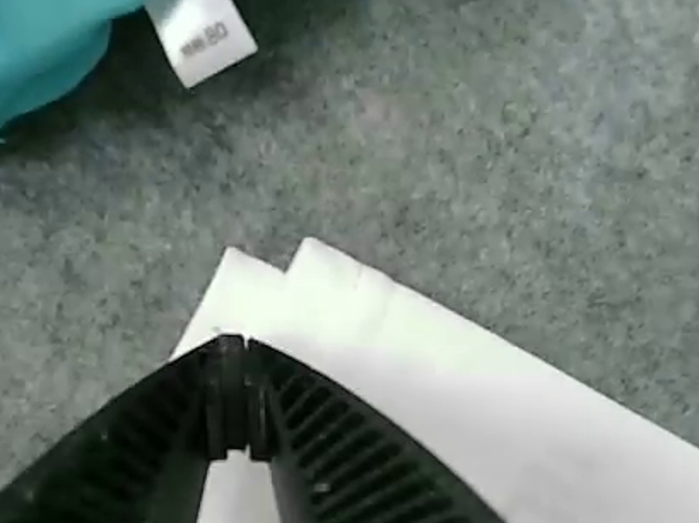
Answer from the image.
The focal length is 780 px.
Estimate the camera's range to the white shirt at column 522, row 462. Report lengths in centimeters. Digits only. 15.9
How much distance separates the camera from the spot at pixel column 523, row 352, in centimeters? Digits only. 16.2
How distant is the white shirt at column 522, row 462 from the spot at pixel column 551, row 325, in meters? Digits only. 0.028
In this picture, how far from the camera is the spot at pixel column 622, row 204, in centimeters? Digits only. 17.0
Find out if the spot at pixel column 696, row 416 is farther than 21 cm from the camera no
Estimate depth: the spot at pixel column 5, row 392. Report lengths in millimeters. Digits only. 142
